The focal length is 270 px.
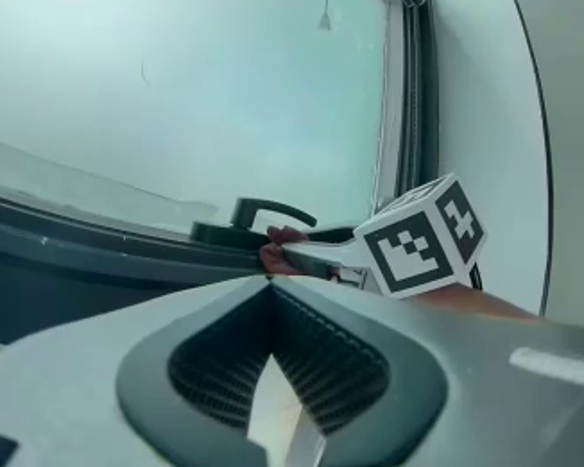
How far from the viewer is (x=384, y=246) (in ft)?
0.69

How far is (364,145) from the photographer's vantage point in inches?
22.35

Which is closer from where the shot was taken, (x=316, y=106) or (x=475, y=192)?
(x=316, y=106)

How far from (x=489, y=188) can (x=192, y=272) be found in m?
0.62

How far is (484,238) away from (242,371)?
8.33 inches

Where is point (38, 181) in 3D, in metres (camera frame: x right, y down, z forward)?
(-0.230, -0.031, 0.186)

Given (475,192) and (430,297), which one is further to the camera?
(475,192)

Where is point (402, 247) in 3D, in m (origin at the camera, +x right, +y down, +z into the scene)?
(0.081, 0.013, 0.202)

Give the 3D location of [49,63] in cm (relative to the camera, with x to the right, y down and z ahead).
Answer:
(-22.9, -14.2, 16.0)

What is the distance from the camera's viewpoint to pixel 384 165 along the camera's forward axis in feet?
2.02

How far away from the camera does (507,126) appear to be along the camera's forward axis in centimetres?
51.3

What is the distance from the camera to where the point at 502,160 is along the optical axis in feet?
1.72

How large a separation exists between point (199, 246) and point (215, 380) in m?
0.20

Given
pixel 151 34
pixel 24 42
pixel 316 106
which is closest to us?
pixel 24 42

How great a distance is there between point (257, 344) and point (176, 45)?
31.1cm

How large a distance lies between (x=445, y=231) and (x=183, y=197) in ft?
0.85

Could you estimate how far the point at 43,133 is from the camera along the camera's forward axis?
0.582 ft

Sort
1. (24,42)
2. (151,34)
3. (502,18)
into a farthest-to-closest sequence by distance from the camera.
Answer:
(502,18) → (151,34) → (24,42)

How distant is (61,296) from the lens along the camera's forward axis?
0.17 meters

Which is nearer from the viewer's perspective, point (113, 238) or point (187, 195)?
point (113, 238)

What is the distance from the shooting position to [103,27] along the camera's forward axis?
181 millimetres

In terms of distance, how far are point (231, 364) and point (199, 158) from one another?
25.7 centimetres

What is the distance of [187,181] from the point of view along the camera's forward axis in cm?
29.3
